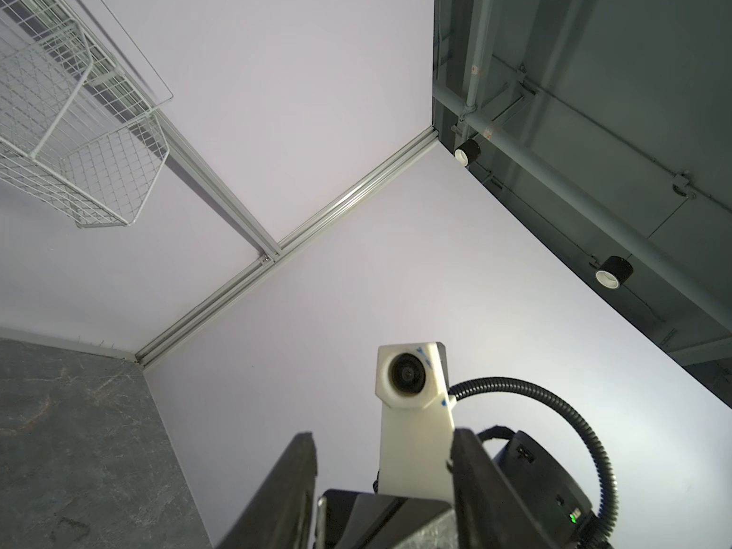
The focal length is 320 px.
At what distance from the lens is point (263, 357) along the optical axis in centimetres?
77.2

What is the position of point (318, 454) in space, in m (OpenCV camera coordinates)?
(-0.098, 0.356, 0.684)

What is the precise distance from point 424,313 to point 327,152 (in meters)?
0.415

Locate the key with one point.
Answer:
[320,512]

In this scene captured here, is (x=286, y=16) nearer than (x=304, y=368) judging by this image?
Yes

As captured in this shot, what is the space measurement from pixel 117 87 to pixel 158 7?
100mm

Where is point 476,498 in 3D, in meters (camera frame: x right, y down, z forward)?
(0.025, 0.047, 0.072)

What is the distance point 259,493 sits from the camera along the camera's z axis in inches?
2.81

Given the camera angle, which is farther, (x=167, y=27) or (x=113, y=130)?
(x=113, y=130)

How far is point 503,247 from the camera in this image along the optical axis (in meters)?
0.788

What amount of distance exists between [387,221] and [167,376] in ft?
2.117

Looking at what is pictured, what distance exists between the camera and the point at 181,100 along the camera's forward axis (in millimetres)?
463

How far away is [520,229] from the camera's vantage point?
2.624 ft

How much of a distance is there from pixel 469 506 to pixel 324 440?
684mm

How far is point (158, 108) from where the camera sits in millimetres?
434

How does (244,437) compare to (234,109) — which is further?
(244,437)

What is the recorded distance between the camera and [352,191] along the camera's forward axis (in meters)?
0.867

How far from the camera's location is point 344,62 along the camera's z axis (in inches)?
23.37
